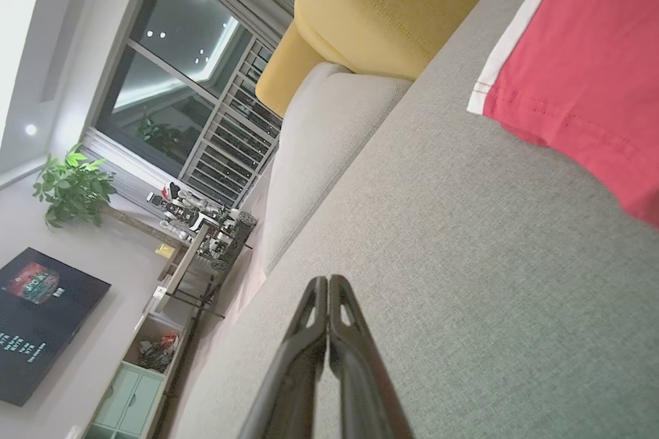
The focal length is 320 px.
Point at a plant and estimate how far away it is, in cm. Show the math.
Location: (73, 186)
Endpoints: (59, 158), (91, 222)
Apparent span = √((91 − 59)² + (222 − 158)²) = 72 px
True span ≈ 70.0 cm
Distance = focal length × true span ÷ apparent span = 320 × 70.0 ÷ 72 = 311.1 cm
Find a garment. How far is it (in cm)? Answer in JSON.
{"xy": [622, 96], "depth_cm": 12.7}
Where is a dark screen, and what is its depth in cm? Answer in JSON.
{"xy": [6, 323], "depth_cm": 224.3}
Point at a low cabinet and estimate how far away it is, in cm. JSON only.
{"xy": [121, 400], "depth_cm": 209.8}
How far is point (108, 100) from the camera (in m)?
3.786
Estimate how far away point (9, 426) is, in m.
1.876
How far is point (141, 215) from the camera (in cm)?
379.7
